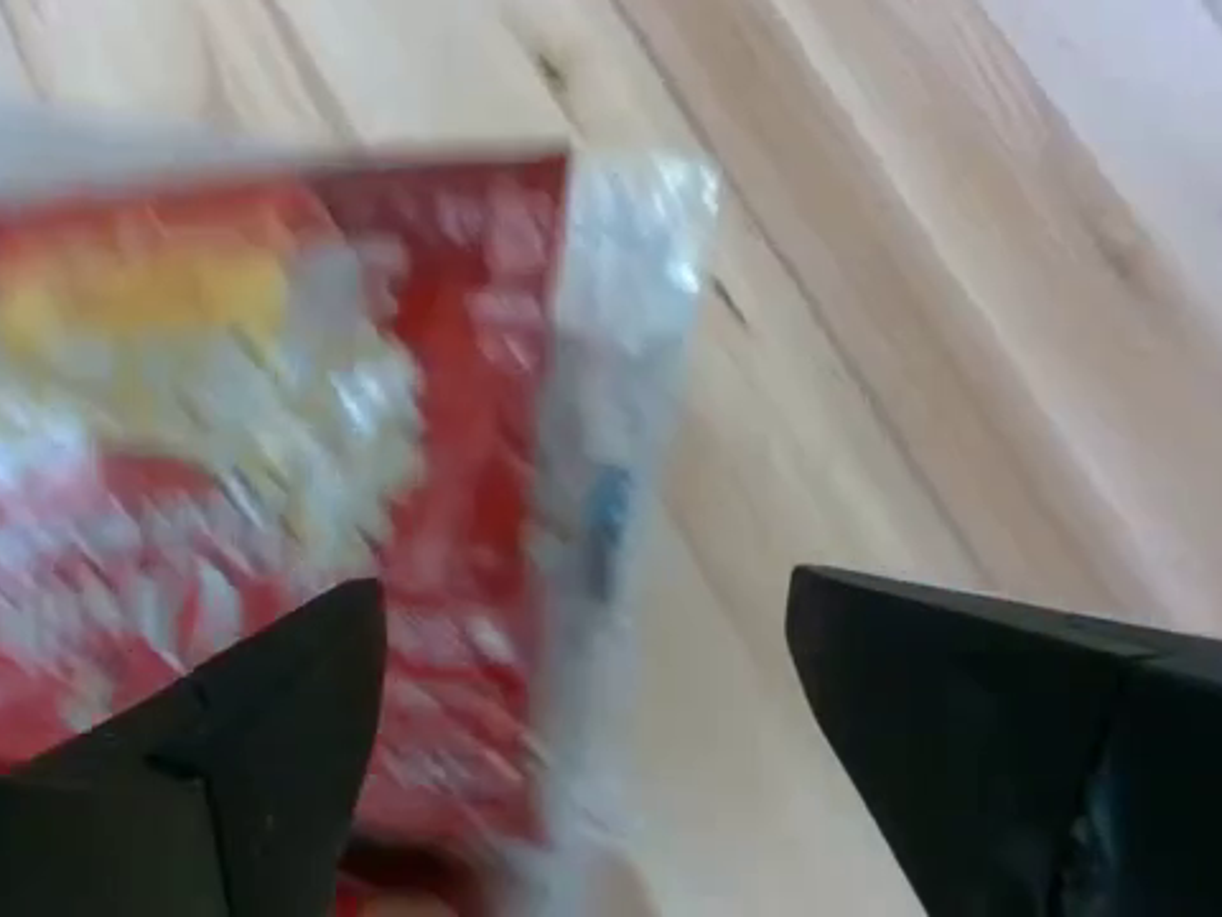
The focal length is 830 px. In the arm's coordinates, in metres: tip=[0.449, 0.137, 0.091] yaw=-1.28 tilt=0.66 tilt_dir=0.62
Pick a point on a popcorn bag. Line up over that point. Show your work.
Popcorn bag: pixel (197, 317)
Where the gripper would land: (642, 650)
Gap right in the picture: about -0.073 m
Gap up in the picture: about 0.058 m
Picture right, in the arm's axes = (cos(yaw), sin(yaw)) = (cos(-1.28), sin(-1.28)) = (0.287, -0.958)
Picture up, in the arm's axes = (-sin(yaw), cos(yaw)) = (0.958, 0.287)
Move = gap right * picture right + gap up * picture up = -0.073 * (0.287, -0.958) + 0.058 * (0.958, 0.287) = (0.035, 0.087) m
Goal = tip + move = (0.449, 0.137) + (0.035, 0.087) = (0.484, 0.224) m
Distance to move = sqrt(0.035^2 + 0.087^2) = 0.094 m
Already lined up (within 0.02 m)? 0.094 >= 0.02, so no
